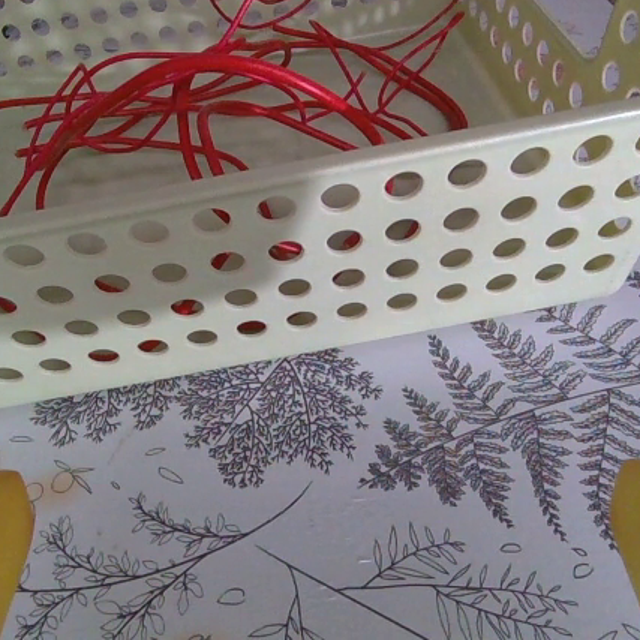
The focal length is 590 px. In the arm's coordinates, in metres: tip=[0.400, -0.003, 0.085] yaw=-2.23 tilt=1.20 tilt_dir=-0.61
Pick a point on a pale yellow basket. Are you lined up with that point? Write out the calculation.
Pale yellow basket: at (537, 204)
Going straight down, the gripper lands at: (350, 605)
Error right in the picture ≈ 0.054 m
Error up in the picture ≈ 0.074 m
Picture right, in the arm's axes = (cos(yaw), sin(yaw)) = (cos(-2.23), sin(-2.23)) = (-0.612, -0.790)
Picture up, in the arm's axes = (-sin(yaw), cos(yaw)) = (0.790, -0.612)
Move = error right * picture right + error up * picture up = 0.054 * (-0.612, -0.790) + 0.074 * (0.790, -0.612) = (0.025, -0.088) m
Goal = tip + move = (0.400, -0.003) + (0.025, -0.088) = (0.425, -0.091) m
Distance to move = sqrt(0.025^2 + (-0.088)^2) = 0.091 m
Lined up (within 0.02 m)? 0.091 >= 0.02, so no
